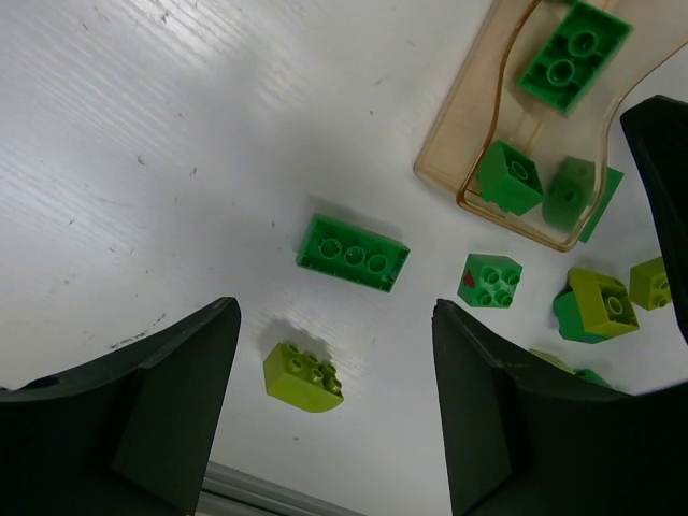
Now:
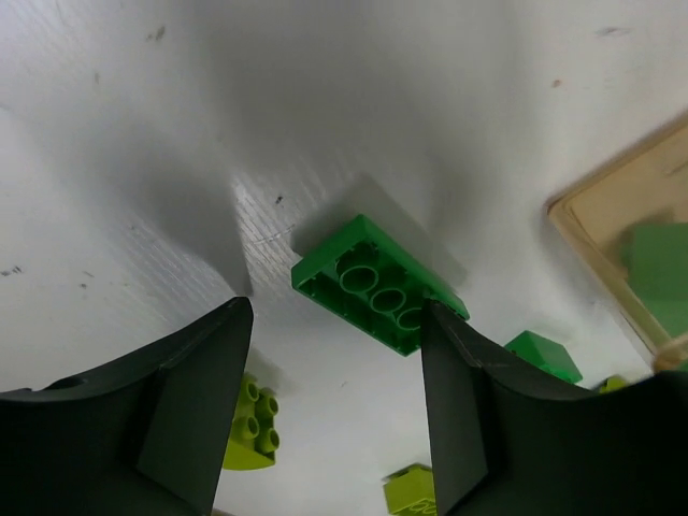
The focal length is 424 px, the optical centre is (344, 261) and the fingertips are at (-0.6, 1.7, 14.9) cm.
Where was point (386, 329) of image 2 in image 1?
[365, 276]
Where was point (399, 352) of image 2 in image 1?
[382, 290]
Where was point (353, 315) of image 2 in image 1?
[340, 273]
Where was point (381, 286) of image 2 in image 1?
[345, 248]
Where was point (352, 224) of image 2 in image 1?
[312, 219]
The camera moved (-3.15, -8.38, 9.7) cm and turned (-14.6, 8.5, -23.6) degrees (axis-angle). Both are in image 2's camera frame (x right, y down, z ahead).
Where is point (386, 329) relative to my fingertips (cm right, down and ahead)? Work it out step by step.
Same point in image 1: (365, 276)
Lens distortion: small
With the camera's turn undone = (365, 276) rotated by (14.6, -8.5, 23.6) degrees = (318, 164)
Disparity in y = 164 - 329 = -165 px
Pixels from centre = 164 - 261 = -97 px
Depth = (focal length × move down - pixels from centre × move ahead) / disparity = (424 × (-8.38) - (-97) × 9.7) / (-165) = (-3553.12 - (-940.9)) / (-165) = -2612.22 / (-165) = 15.8 cm
Right of the camera = (x - centre x) × depth / focal length = (386 - 344) × 15.8 / 424 = 1.6 cm
Down from the camera = (y - centre y) × depth / focal length = (329 - 261) × 15.8 / 424 = 2.5 cm
Offset = (right, down, depth) - fingertips = (1.6, 2.5, 15.8) - (-0.6, 1.7, 14.9) = (2.2, 0.8, 0.9) cm
Would closing now pinch that exact spot? maybe
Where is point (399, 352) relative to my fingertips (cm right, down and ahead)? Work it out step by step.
Same point in image 1: (382, 290)
Lens distortion: small
With the camera's turn undone = (382, 290) rotated by (14.6, -8.5, 23.6) degrees = (328, 184)
Disparity in y = 184 - 352 = -168 px
Pixels from centre = 184 - 261 = -77 px
Depth = (focal length × move down - pixels from centre × move ahead) / disparity = (424 × (-8.38) - (-77) × 9.7) / (-168) = (-3553.12 - (-746.9)) / (-168) = -2806.22 / (-168) = 16.7 cm
Right of the camera = (x - centre x) × depth / focal length = (399 - 344) × 16.7 / 424 = 2.2 cm
Down from the camera = (y - centre y) × depth / focal length = (352 - 261) × 16.7 / 424 = 3.6 cm
Offset = (right, down, depth) - fingertips = (2.2, 3.6, 16.7) - (-0.6, 1.7, 14.9) = (2.8, 1.9, 1.8) cm
Would closing now pinch that exact spot? no
